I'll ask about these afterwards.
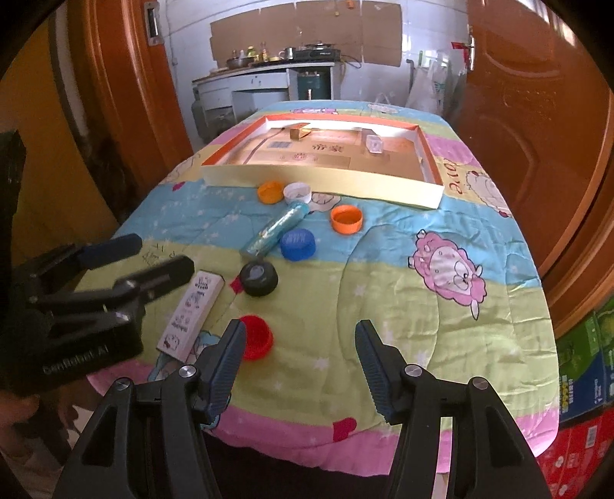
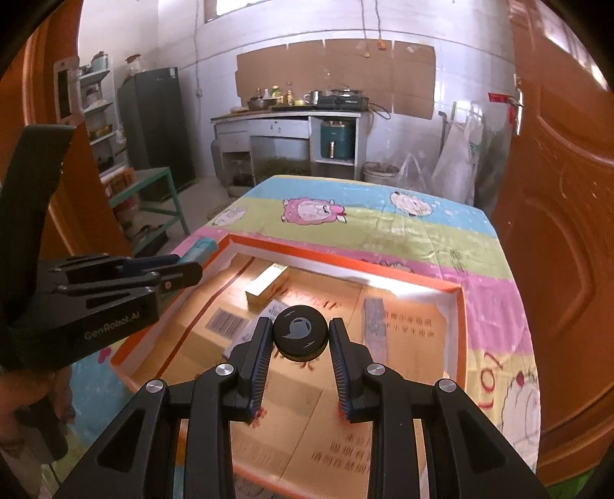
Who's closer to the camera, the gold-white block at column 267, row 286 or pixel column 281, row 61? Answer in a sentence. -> Of pixel column 281, row 61 and the gold-white block at column 267, row 286, the one nearer the lens is the gold-white block at column 267, row 286.
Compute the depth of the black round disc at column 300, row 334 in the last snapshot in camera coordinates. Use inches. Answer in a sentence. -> The camera depth at the black round disc at column 300, row 334 in the last snapshot is 4.6 inches.
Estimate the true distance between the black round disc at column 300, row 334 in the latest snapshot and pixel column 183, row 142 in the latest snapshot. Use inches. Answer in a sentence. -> Between the black round disc at column 300, row 334 in the latest snapshot and pixel column 183, row 142 in the latest snapshot, the distance is 113.3 inches.
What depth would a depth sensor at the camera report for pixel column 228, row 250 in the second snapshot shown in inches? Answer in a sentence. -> Measured from the camera, pixel column 228, row 250 in the second snapshot shown is 12.4 inches away.
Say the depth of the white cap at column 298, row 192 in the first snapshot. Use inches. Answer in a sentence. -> The white cap at column 298, row 192 in the first snapshot has a depth from the camera of 9.9 inches.
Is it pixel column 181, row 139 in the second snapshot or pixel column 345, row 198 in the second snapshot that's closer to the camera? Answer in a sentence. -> Comparing pixel column 181, row 139 in the second snapshot with pixel column 345, row 198 in the second snapshot, the nearer to the camera is pixel column 345, row 198 in the second snapshot.
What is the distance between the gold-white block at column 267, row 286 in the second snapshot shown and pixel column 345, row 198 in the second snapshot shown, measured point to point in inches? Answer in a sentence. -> The gold-white block at column 267, row 286 in the second snapshot shown and pixel column 345, row 198 in the second snapshot shown sit about 11.3 inches from each other.
